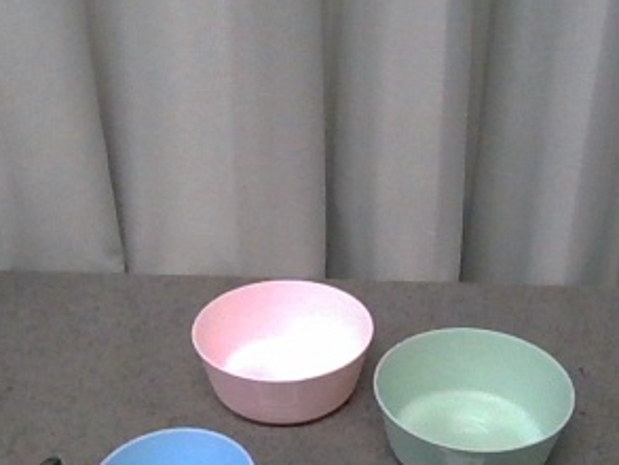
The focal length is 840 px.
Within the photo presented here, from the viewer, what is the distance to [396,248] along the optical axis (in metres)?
0.716

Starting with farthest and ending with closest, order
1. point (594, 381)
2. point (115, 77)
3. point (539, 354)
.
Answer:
point (115, 77) → point (594, 381) → point (539, 354)

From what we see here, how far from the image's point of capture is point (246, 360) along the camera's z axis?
604mm

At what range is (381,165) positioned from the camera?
68.3 centimetres

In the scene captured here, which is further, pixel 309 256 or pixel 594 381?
pixel 309 256

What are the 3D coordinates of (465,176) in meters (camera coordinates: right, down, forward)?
(0.129, -0.045, 0.694)

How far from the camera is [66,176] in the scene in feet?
2.264

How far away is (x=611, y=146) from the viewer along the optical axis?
67.1 cm

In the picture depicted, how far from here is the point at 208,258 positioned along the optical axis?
0.728 m

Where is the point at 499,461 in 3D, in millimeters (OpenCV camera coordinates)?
(106, 128, 458)

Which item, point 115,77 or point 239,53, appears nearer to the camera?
point 239,53

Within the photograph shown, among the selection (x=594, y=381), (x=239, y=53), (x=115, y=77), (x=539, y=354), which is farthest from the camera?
(x=115, y=77)

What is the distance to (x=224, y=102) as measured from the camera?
25.59 inches

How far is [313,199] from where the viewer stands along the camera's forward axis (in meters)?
0.696

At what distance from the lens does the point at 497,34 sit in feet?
2.137

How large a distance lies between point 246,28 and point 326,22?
6.7cm

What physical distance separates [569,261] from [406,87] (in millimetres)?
206

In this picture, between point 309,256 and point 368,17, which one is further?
point 309,256

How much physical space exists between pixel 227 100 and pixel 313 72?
0.069m

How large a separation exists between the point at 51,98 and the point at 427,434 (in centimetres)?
37.8

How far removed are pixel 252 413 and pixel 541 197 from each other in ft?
1.029

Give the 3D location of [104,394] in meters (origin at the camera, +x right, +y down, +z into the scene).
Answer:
(-0.142, 0.112, 0.579)

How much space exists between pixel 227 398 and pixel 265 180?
0.654 feet
